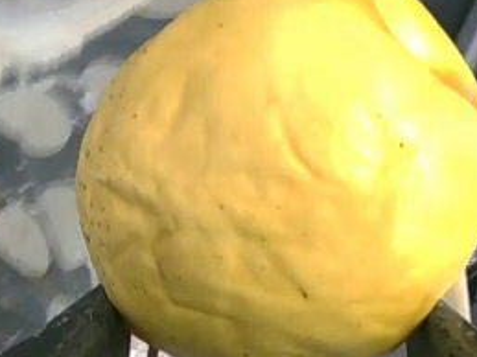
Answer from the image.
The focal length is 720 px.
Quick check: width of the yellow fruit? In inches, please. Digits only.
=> 2.8
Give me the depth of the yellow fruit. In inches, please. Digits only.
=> 4.0
